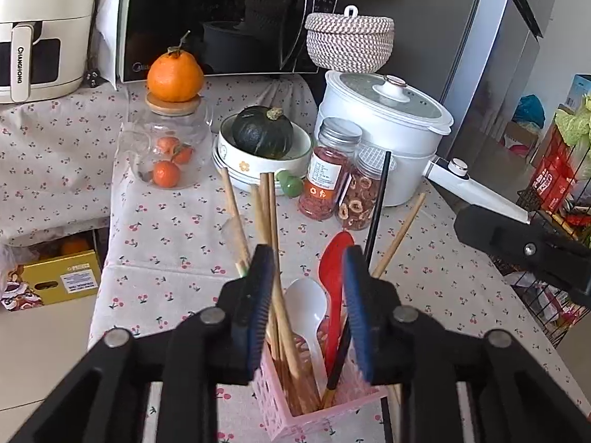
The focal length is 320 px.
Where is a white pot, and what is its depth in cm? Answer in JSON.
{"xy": [384, 128], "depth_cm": 44.6}
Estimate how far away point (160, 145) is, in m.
0.419
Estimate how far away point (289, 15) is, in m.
0.586
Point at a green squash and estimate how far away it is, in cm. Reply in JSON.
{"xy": [265, 138], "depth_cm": 46.6}
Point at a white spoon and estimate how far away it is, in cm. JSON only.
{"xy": [308, 306], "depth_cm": 20.8}
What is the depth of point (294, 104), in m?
0.768
